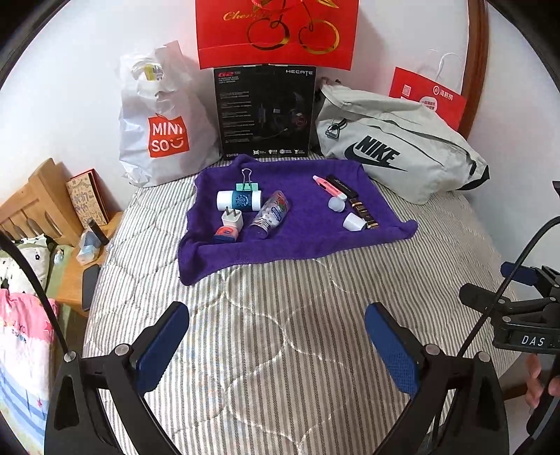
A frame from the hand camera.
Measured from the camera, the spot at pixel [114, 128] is 429mm away.
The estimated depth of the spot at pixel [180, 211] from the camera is 386mm.
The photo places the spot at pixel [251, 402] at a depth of 196mm.
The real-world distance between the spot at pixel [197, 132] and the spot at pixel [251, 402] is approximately 462mm.
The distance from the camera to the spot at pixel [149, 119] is 313mm.
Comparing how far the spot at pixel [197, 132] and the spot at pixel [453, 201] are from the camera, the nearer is the spot at pixel [197, 132].
